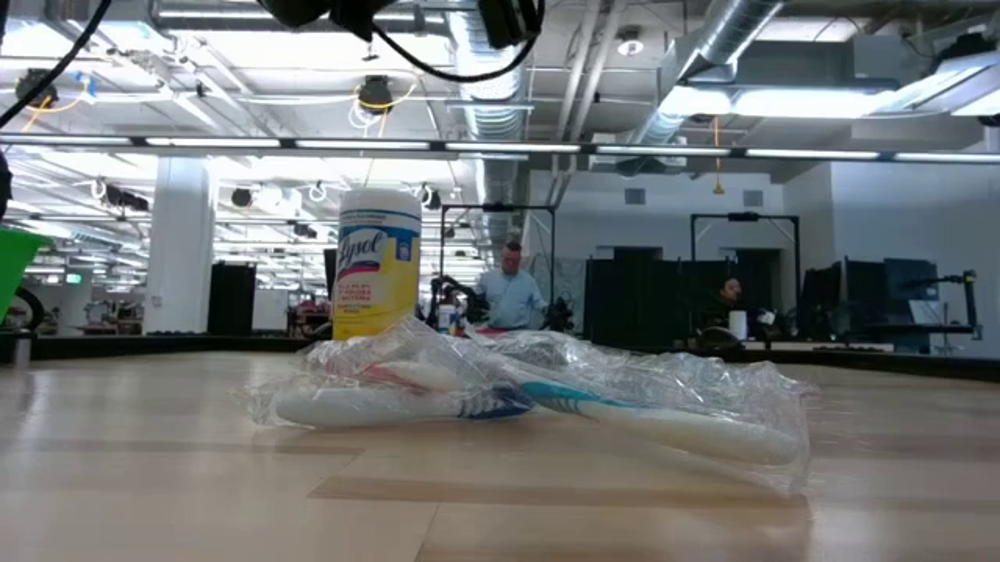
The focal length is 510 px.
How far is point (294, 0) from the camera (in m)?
0.393
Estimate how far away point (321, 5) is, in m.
0.414
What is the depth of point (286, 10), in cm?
40.2
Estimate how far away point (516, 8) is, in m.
0.359
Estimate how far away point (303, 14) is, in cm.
41.1
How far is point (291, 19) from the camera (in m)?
0.414
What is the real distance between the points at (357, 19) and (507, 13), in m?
0.135
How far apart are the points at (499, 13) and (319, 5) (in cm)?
16.9
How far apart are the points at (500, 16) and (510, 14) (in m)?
0.007
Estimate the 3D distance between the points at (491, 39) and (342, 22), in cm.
12.3
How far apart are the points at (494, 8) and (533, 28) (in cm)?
3.6
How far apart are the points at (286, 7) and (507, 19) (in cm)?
18.6
